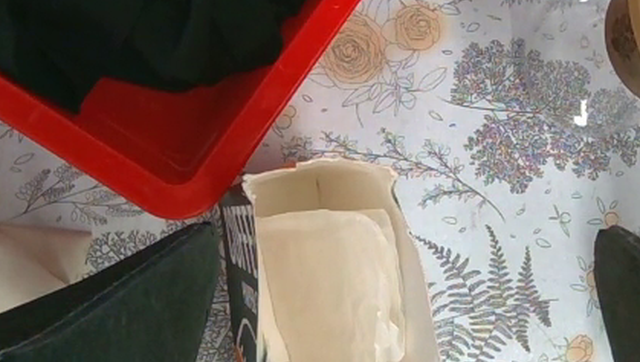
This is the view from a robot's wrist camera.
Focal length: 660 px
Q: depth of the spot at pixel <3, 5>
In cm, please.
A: The depth is 28.4 centimetres.
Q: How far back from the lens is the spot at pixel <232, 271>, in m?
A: The camera is 0.296 metres from the spot at pixel <232, 271>.
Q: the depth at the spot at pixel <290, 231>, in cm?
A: Approximately 21.8 centimetres.
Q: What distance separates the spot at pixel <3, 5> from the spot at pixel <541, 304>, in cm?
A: roughly 30.7 centimetres
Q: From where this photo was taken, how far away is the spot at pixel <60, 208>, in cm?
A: Depth: 33.7 centimetres.
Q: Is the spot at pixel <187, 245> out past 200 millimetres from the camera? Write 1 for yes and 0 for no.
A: 0
